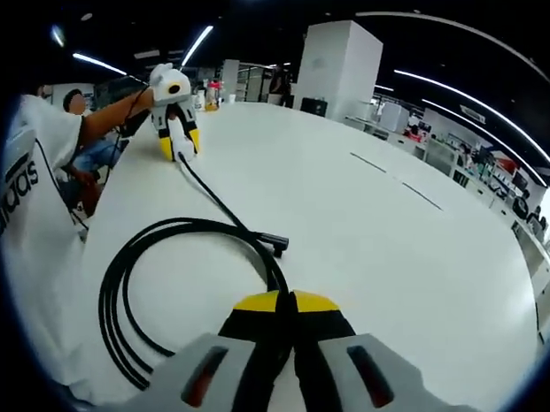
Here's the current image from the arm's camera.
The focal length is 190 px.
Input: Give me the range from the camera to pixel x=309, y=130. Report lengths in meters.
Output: 0.707 meters
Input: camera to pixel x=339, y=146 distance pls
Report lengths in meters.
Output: 0.548 meters
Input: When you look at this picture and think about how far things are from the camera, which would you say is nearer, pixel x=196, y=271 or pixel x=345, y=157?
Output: Pixel x=196, y=271
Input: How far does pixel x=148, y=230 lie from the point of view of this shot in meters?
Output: 0.159 meters
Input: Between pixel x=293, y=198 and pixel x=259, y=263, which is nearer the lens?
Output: Pixel x=259, y=263
